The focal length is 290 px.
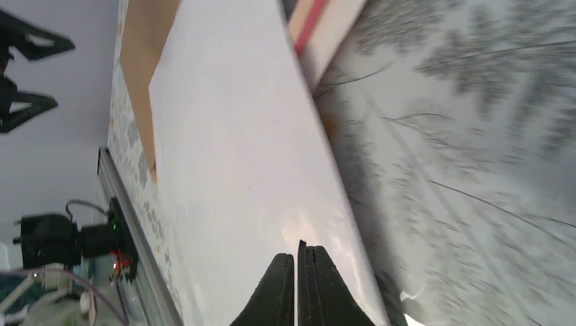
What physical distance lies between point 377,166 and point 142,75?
0.441 meters

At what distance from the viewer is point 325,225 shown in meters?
0.179

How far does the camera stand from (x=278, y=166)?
21.2 centimetres

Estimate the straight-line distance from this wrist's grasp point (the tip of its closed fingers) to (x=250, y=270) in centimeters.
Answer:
16.3

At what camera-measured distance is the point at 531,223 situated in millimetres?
108

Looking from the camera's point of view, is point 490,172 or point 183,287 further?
point 183,287

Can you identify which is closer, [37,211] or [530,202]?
[530,202]

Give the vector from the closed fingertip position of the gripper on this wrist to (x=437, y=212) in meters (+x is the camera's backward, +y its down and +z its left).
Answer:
(-0.038, -0.012, -0.066)

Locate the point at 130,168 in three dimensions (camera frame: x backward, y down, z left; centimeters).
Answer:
(-54.6, 0.5, 29.9)

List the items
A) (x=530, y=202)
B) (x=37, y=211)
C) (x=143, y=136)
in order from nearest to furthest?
(x=530, y=202), (x=143, y=136), (x=37, y=211)

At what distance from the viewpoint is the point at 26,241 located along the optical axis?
0.452 m

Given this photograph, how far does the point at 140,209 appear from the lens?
499mm

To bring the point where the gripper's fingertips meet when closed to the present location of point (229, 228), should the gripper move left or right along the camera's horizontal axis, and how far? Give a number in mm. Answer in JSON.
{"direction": "left", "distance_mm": 57}

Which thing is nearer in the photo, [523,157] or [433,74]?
[523,157]

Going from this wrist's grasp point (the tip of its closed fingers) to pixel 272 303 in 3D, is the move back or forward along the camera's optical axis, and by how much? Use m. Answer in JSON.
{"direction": "back", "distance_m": 0.037}

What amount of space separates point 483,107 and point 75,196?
0.949 meters

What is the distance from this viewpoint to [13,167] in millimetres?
671

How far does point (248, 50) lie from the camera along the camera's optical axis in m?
0.234

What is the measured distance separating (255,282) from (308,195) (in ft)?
0.329

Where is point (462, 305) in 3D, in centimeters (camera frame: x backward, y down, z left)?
(-12.6, 6.1, -7.6)

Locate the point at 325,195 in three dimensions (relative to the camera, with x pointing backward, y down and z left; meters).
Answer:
(-0.175, 0.018, -0.022)

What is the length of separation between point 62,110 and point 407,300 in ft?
2.645

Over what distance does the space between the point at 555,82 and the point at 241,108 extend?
198mm

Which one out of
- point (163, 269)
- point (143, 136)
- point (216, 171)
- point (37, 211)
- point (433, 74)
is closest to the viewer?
point (433, 74)

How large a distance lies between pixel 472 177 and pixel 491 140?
0.017m

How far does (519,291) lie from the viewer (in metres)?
0.111

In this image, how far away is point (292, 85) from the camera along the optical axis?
0.641 feet
